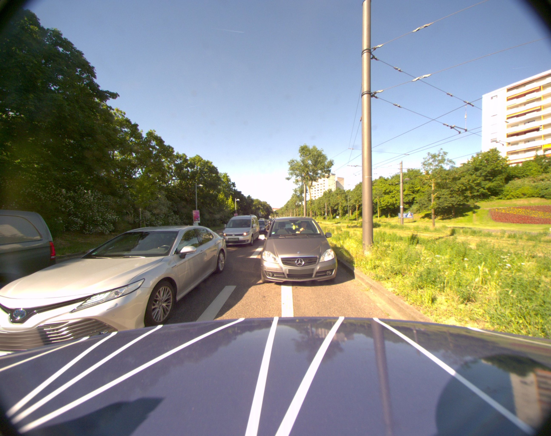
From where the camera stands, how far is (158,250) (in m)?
4.52

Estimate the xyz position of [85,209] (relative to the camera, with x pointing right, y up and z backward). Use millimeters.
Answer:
(-13986, 792, -14183)

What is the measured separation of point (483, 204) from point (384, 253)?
1804 inches

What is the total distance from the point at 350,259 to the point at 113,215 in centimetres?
1946

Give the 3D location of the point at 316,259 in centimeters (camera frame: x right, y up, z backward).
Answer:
(88, -85, -423)

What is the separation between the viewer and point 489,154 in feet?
114

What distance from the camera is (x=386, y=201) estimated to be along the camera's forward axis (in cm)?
4608

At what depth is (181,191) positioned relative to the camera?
97.0 feet

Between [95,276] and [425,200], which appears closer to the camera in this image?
[95,276]

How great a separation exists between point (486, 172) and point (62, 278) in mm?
52202

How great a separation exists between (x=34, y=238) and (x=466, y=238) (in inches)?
773

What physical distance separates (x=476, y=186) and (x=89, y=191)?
56.5 meters

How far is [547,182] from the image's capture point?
3122 centimetres

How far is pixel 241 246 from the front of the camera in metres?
11.8

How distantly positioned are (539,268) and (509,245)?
6.34 m

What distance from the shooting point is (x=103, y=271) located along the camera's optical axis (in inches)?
116

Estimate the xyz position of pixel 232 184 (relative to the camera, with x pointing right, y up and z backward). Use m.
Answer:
(-12.99, 10.36, -56.95)

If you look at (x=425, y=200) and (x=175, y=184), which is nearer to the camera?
(x=175, y=184)

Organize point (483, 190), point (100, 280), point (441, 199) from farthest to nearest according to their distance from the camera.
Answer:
1. point (483, 190)
2. point (441, 199)
3. point (100, 280)

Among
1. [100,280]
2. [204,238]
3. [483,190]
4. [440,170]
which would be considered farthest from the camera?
[483,190]

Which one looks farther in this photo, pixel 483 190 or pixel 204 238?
pixel 483 190

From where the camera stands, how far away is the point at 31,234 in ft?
11.9

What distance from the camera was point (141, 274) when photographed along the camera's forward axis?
2876 millimetres
